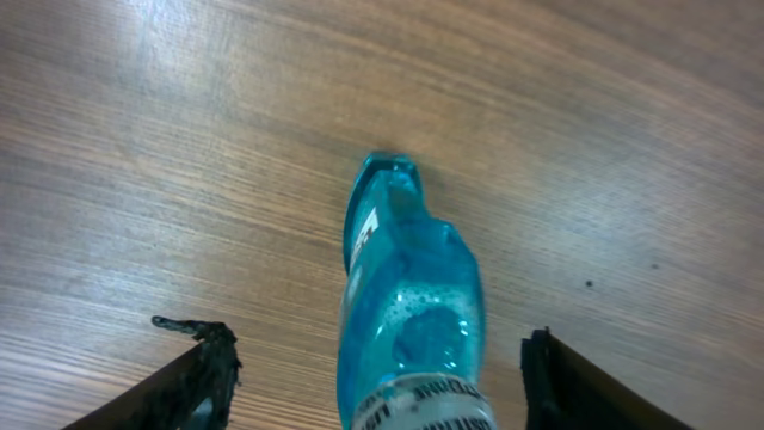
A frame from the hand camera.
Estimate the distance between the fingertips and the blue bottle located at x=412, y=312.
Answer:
0.6 in
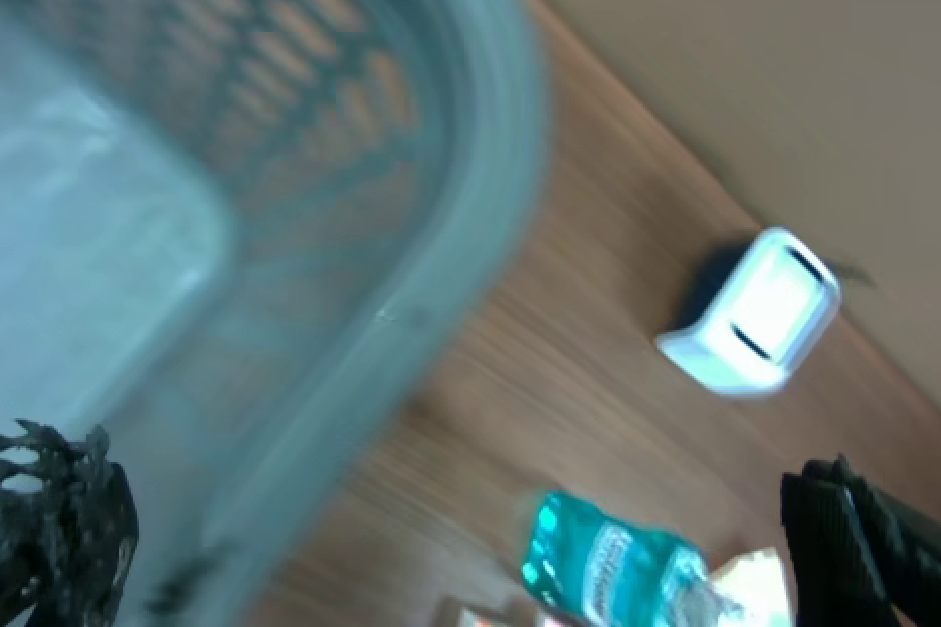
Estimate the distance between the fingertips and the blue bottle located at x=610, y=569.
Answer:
14.0 in
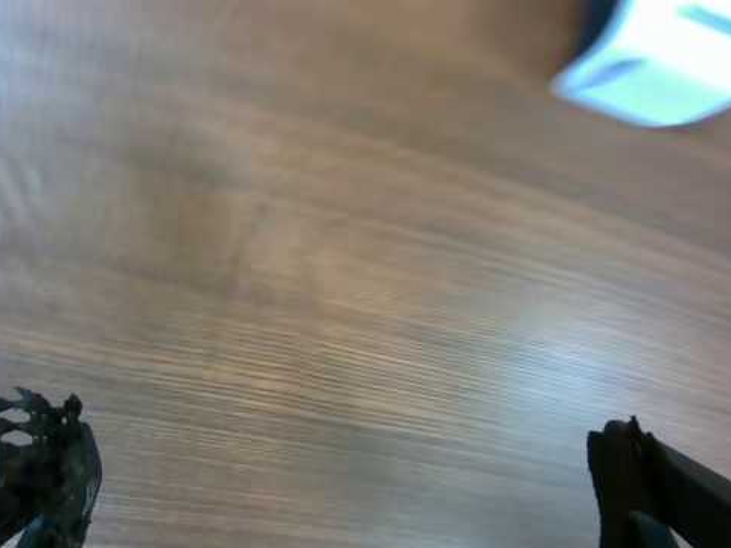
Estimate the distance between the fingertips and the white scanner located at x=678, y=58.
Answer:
10.0 in
